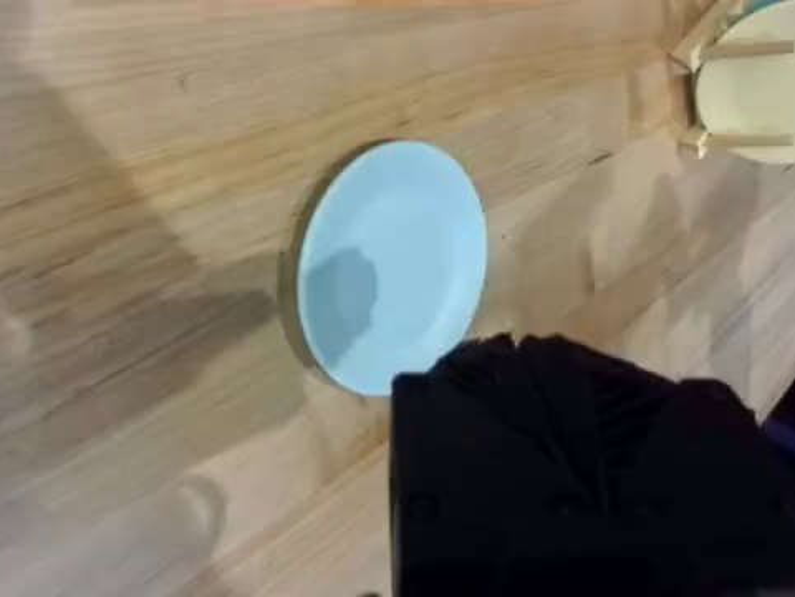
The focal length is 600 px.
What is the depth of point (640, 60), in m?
0.389
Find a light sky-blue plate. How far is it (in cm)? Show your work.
Location: (391, 257)
Edge pixels: (360, 391), (422, 144)
Span in pixels = sqrt((422 - 360)**2 + (391 - 144)**2) = 255 px
Actual span ~ 11.2 cm
Distance from the camera = focal length * actual span / span in pixels = 600 * 11.2 / 255 = 26.4 cm
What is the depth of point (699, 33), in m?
0.416
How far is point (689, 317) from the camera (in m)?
0.540
